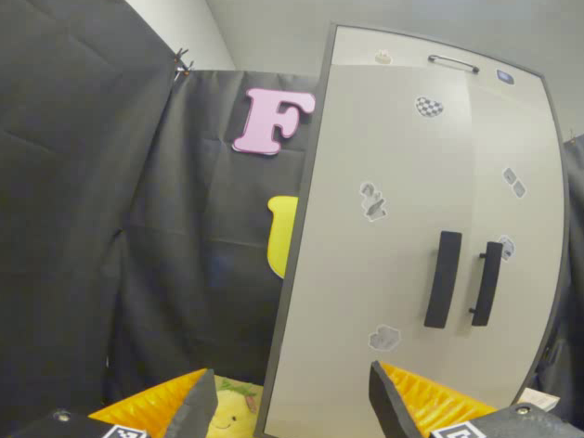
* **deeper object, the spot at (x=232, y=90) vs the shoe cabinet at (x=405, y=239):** The spot at (x=232, y=90)
